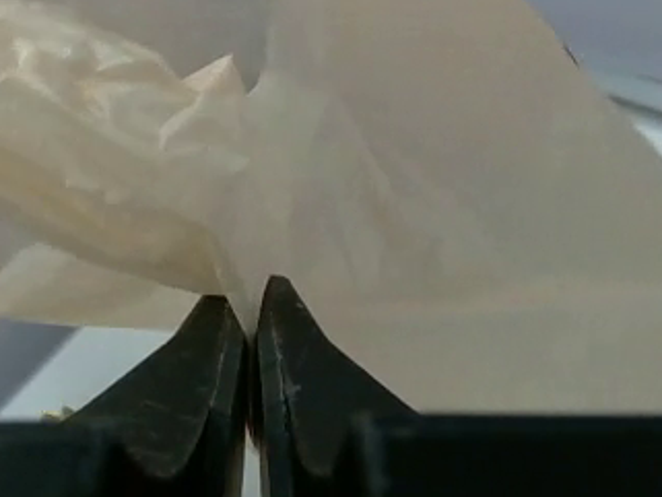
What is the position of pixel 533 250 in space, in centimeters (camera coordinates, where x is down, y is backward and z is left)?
(0.0, -29.0, -6.9)

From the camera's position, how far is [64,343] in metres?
0.584

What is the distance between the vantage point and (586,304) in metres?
0.303

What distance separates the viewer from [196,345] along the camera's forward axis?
0.104 metres

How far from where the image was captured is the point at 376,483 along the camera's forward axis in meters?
0.033

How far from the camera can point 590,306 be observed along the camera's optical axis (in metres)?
0.303

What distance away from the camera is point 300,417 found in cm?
8.2

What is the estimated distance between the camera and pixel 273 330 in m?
0.110

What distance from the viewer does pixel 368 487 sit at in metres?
0.033

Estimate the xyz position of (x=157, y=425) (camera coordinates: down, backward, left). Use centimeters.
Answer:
(1.7, -7.9, 1.7)

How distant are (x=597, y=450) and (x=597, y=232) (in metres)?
0.280

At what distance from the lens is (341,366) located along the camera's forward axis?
0.325 feet

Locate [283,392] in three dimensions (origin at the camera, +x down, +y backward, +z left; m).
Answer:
(0.015, -0.089, 0.005)
